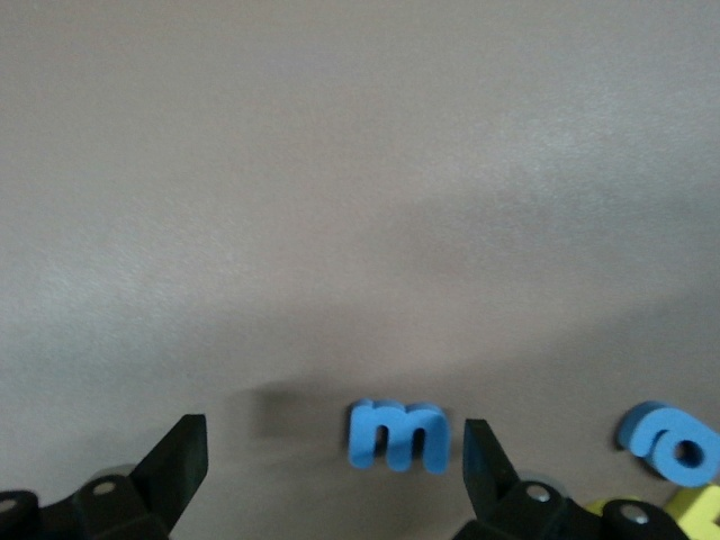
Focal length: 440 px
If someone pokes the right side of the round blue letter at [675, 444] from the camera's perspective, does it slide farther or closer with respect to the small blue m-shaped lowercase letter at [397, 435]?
closer
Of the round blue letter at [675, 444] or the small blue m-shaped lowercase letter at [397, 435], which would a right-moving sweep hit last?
the round blue letter
